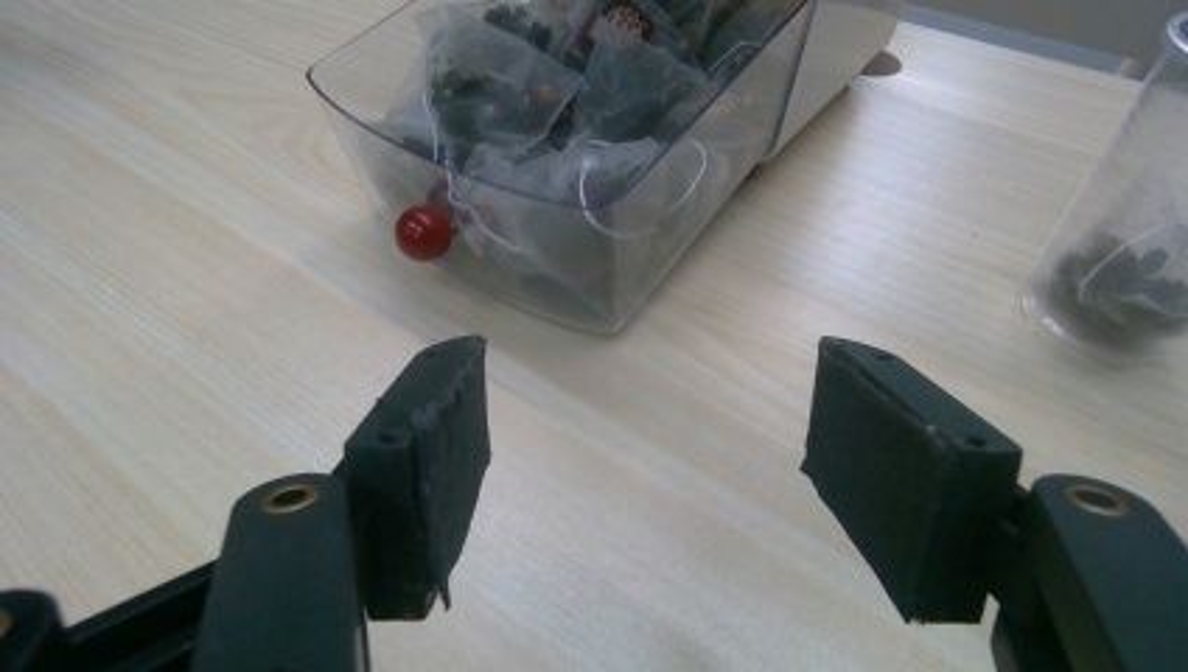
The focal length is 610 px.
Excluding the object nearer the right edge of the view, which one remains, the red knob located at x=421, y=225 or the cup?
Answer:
the red knob
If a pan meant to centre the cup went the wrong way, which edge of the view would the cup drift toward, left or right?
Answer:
right
